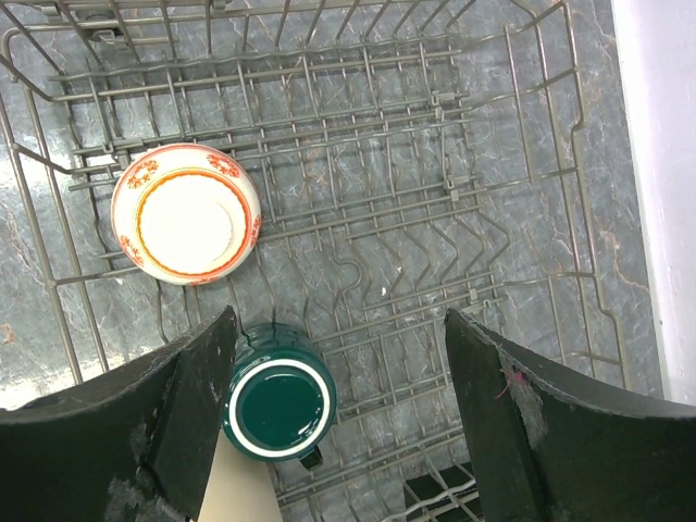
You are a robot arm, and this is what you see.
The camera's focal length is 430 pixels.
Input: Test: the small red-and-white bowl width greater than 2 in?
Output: yes
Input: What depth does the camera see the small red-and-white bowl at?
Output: 11.4 in
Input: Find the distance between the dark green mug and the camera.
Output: 11.5 in
